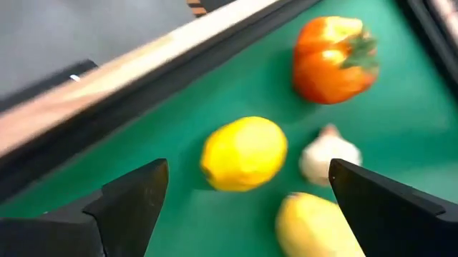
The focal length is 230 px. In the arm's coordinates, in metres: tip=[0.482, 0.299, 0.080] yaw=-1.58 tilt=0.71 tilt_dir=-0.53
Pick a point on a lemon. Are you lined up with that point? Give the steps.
Lemon: at (243, 153)
Where the gripper would land if it went straight down: (221, 175)
Error right in the image ≈ 0.011 m
Error up in the image ≈ 0.013 m
Image right, in the arm's axes = (cos(yaw), sin(yaw)) = (cos(-1.58), sin(-1.58)) = (-0.009, -1.000)
Image up, in the arm's axes = (-sin(yaw), cos(yaw)) = (1.000, -0.009)
Move = error right × image right + error up × image up = 0.011 × (-0.009, -1.000) + 0.013 × (1.000, -0.009) = (0.013, -0.011) m
Target = tip + move = (0.482, 0.299) + (0.013, -0.011) = (0.495, 0.288) m
Distance to move = √(0.013² + (-0.011)²) = 0.017 m
Lined up (within 0.02 m)? 0.017 < 0.02, so yes
